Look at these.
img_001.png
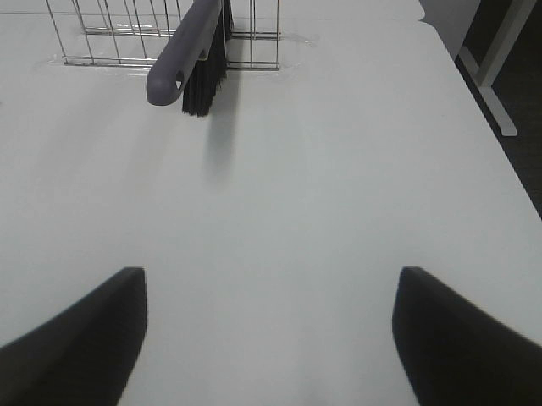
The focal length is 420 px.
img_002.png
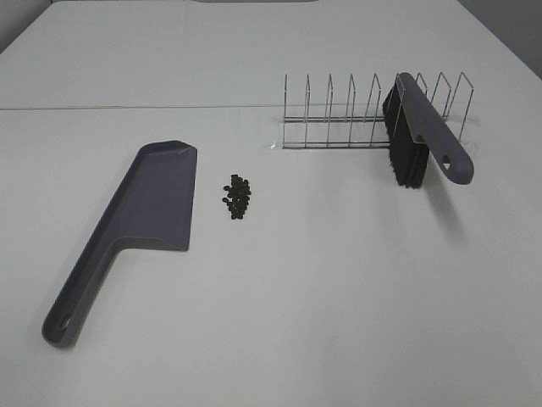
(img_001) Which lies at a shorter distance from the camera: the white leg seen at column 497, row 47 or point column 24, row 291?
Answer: Point column 24, row 291.
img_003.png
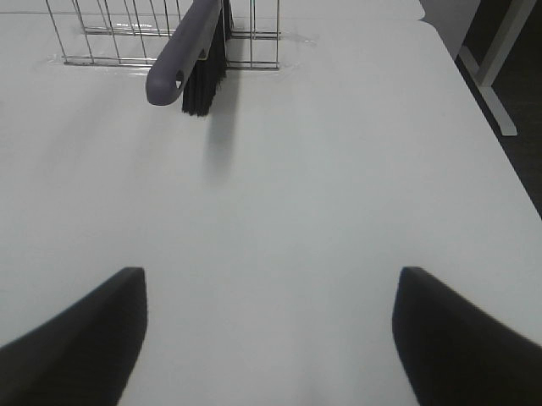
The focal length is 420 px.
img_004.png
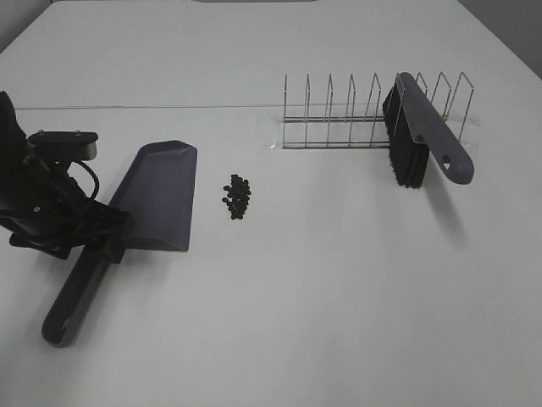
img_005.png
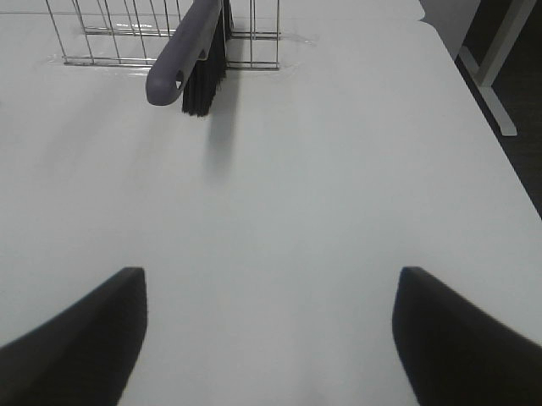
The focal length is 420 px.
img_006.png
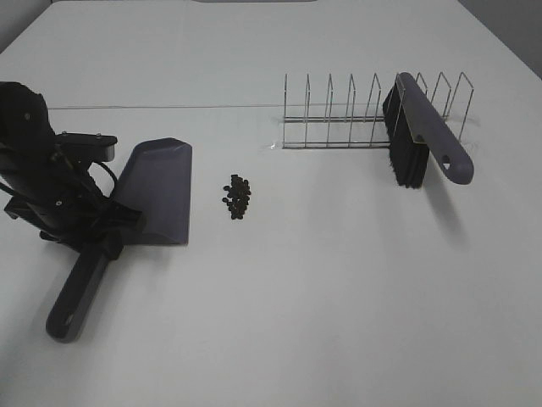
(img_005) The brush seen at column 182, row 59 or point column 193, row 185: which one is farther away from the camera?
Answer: Point column 193, row 185.
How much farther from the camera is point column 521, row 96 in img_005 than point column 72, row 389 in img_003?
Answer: 160.3 cm.
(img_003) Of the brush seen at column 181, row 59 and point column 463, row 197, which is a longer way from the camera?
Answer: Point column 463, row 197.
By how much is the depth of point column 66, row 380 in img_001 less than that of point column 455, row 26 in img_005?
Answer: 117.4 cm.
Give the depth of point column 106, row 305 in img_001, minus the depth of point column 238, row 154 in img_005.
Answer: -39.6 cm.
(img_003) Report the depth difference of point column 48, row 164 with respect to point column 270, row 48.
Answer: -16.4 cm.
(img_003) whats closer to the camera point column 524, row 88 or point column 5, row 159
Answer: Point column 5, row 159.
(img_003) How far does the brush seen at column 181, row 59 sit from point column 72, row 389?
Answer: 34.6 cm.
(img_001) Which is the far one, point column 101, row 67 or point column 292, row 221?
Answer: Point column 101, row 67.
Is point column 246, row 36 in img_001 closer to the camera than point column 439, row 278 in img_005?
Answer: No.
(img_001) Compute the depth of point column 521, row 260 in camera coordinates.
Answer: 40.7 cm.
